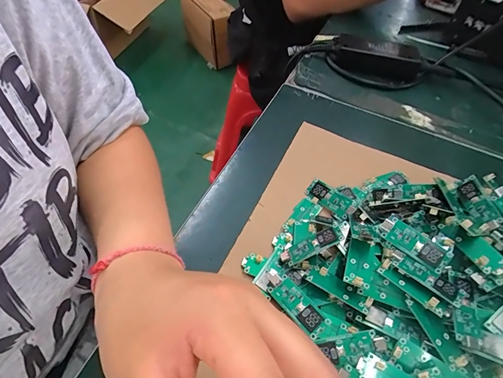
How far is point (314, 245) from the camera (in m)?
0.261
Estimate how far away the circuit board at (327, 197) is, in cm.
31.3
